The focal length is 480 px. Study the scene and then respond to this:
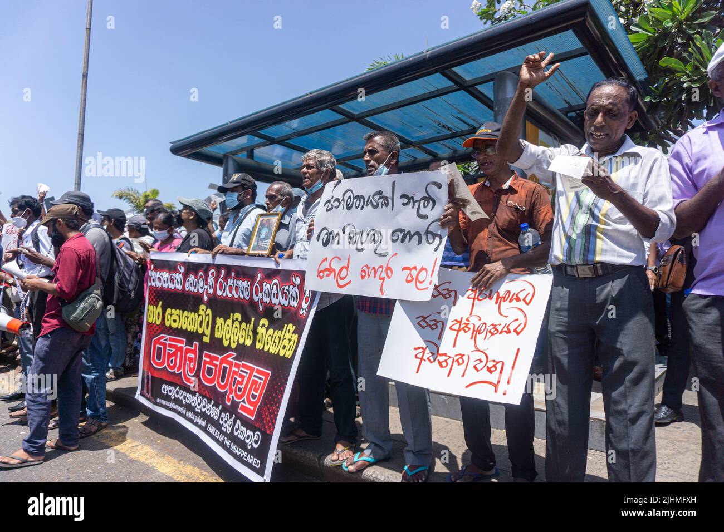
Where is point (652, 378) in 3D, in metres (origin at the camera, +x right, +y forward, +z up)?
(1.27, 2.09, -0.49)

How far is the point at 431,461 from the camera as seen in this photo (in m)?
2.96

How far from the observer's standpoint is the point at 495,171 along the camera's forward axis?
8.98 feet

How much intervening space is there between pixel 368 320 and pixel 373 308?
104 millimetres

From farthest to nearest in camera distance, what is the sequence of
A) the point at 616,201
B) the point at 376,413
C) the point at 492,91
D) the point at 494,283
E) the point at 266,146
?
1. the point at 266,146
2. the point at 492,91
3. the point at 376,413
4. the point at 494,283
5. the point at 616,201

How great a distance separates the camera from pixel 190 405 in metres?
3.80

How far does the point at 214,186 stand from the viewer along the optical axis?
6.84 m

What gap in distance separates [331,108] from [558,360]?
482cm

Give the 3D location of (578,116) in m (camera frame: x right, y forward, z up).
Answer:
(2.95, 6.51, 2.04)

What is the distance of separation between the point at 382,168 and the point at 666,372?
2881 millimetres

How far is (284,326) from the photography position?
3174 millimetres

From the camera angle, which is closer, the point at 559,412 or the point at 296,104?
the point at 559,412

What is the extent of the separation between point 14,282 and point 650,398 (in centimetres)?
653

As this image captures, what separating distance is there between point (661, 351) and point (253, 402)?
16.1 feet

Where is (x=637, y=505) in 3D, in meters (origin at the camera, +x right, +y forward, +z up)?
(1.19, 2.06, -1.03)

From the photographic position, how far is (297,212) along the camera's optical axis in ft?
12.7

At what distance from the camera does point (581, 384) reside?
2.24m

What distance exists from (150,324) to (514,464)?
3426mm

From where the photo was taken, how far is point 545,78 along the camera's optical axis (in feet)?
7.02

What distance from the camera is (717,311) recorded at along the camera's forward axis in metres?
1.93

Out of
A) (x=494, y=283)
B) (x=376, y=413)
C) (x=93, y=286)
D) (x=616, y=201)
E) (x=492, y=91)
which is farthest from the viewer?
(x=492, y=91)

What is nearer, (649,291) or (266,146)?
(649,291)

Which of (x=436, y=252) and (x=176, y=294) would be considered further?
(x=176, y=294)
